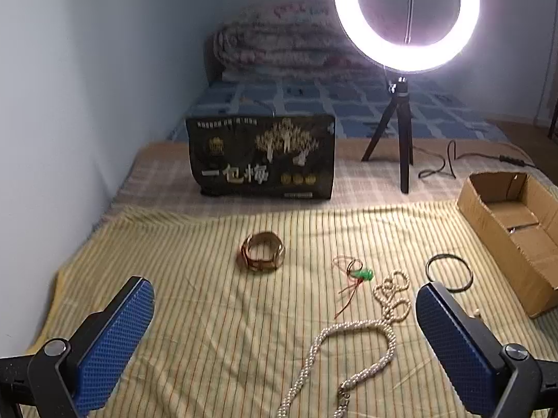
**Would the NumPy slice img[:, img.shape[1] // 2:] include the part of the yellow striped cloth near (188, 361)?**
no

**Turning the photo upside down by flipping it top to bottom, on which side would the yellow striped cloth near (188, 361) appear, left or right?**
left

